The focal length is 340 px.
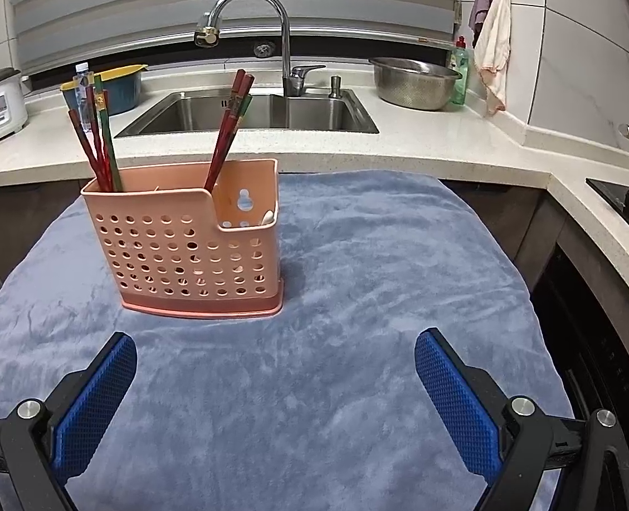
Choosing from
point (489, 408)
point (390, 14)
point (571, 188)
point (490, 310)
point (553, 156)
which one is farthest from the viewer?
point (390, 14)

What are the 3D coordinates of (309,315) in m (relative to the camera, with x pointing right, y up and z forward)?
(-0.005, -0.060, 0.347)

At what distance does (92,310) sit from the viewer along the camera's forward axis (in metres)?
0.333

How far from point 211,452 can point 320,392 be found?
104 millimetres

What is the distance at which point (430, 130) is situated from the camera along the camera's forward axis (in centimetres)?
71.4

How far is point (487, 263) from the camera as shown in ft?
1.411

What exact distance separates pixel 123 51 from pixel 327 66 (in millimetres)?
737

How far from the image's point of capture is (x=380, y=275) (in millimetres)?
396

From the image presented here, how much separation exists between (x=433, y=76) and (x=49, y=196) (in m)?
0.974

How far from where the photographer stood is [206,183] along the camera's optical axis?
0.983 feet

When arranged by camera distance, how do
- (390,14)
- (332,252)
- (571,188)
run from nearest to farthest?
(332,252) → (571,188) → (390,14)

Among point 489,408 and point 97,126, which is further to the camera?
point 97,126

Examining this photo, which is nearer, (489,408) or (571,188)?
(489,408)

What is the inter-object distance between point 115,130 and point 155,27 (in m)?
0.511

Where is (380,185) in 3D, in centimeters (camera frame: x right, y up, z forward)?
(11.4, 11.7, 57.5)

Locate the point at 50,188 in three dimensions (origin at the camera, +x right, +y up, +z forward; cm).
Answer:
(-57.4, 14.3, 58.6)

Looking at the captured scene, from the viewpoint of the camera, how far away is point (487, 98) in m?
0.798

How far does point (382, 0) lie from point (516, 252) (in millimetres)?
864

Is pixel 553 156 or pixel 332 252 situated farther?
pixel 553 156

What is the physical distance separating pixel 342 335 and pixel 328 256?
119 mm

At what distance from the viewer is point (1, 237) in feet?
2.179

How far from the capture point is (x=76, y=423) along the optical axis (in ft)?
0.208

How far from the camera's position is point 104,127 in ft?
0.924
